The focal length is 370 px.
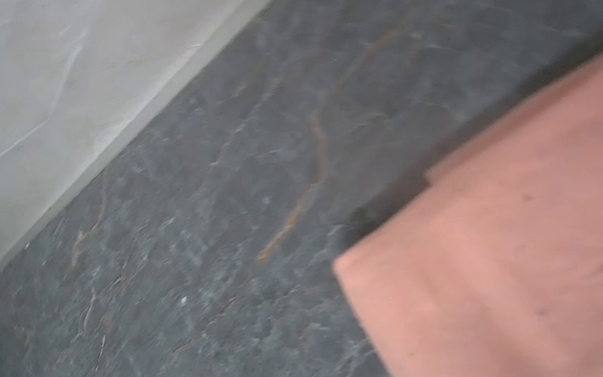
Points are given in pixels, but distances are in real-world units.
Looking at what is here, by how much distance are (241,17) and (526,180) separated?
0.794 feet

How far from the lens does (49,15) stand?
256 millimetres

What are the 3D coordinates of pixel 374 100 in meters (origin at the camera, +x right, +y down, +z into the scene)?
(0.046, -0.054, 0.248)

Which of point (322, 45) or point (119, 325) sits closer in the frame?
point (322, 45)

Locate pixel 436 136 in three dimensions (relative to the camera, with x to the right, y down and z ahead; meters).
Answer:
(0.079, -0.029, 0.229)

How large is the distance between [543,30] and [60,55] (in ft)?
1.09

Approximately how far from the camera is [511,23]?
220 mm

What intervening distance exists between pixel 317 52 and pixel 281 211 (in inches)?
4.39

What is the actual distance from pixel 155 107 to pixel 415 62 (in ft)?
0.79

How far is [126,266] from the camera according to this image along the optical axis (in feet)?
1.09

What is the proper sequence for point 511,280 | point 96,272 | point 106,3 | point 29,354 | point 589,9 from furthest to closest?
1. point 29,354
2. point 96,272
3. point 106,3
4. point 589,9
5. point 511,280

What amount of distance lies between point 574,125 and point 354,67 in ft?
0.42

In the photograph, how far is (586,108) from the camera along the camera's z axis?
0.18m

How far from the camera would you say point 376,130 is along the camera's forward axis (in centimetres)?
24.5

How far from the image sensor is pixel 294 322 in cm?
25.2

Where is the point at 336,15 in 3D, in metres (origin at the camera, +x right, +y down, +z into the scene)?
(0.023, -0.116, 0.269)

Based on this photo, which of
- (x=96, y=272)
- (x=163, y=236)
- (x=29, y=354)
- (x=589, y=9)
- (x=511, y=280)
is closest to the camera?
(x=511, y=280)

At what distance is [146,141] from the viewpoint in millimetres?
341

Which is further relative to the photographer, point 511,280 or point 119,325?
point 119,325

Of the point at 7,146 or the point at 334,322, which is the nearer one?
the point at 334,322

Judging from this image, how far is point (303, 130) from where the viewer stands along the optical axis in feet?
0.88

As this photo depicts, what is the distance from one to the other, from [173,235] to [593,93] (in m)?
0.29

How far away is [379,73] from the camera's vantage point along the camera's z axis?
24.9cm
